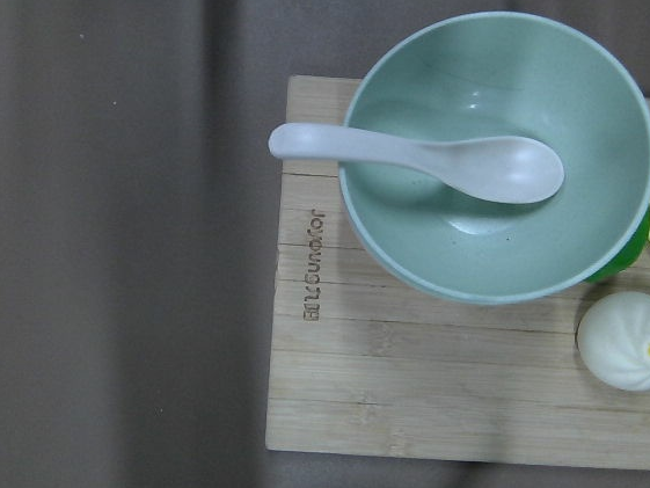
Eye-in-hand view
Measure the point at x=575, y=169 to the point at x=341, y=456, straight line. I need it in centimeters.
22.8 cm.

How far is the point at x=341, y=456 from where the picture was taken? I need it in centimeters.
35.5 cm.

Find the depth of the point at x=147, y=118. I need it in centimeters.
35.3 cm.

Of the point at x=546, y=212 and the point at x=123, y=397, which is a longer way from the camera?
The point at x=123, y=397.

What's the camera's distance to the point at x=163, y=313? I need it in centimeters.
35.5 cm.

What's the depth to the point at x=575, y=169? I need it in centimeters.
26.3 cm.

